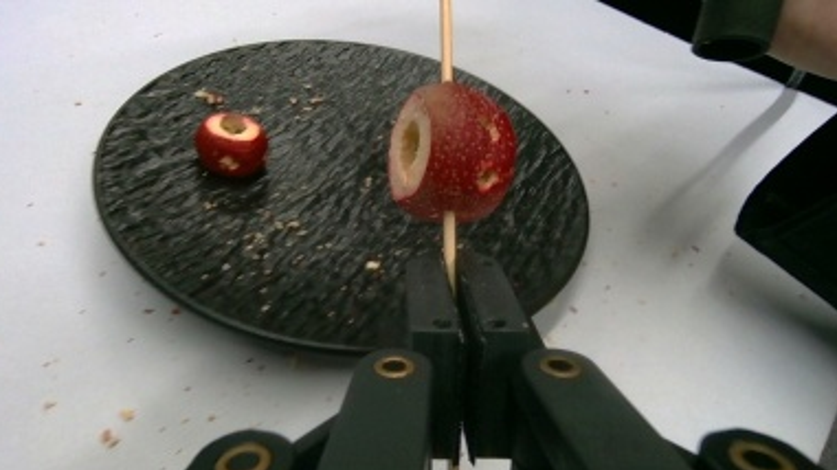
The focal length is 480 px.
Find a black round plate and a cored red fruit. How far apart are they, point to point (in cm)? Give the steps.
Black round plate: at (277, 249), depth: about 18.0 cm
Cored red fruit: at (453, 137), depth: about 8.0 cm
Difference in the image plane: about 5.7 cm
Depth difference = 18.0 - 8.0 = 10.0 cm
Total distance = sqrt(difference in the image plane^2 + depth difference^2) = sqrt(5.7^2 + 10.0^2) = 11.5 cm
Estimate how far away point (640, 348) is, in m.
0.19
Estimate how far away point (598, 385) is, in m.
0.07
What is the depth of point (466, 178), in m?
0.08
